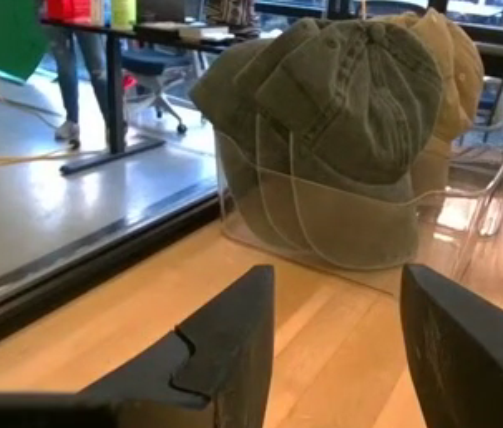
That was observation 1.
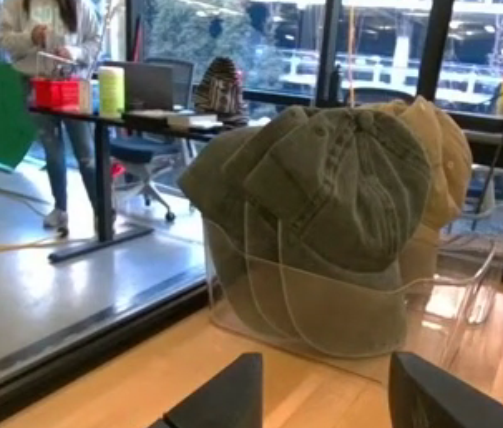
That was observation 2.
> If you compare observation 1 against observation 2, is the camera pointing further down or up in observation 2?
up
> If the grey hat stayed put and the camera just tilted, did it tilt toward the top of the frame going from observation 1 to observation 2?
yes
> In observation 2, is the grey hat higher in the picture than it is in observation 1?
no
